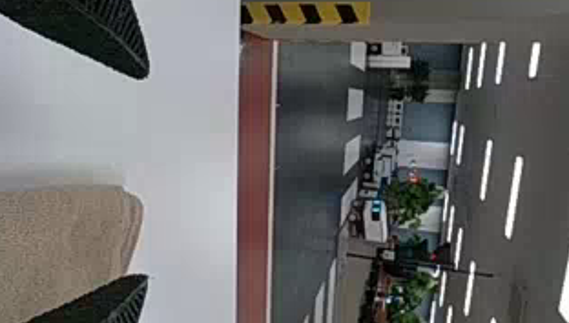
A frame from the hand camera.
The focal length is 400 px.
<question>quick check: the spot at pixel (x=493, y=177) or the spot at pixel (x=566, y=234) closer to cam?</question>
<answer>The spot at pixel (x=566, y=234) is nearer.</answer>
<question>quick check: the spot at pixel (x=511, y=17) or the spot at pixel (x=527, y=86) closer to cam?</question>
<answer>The spot at pixel (x=511, y=17) is nearer.</answer>
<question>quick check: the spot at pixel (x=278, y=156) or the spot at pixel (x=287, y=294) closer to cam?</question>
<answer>The spot at pixel (x=278, y=156) is nearer.</answer>
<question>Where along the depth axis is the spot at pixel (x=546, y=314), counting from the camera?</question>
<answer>It's 4.1 metres away.</answer>
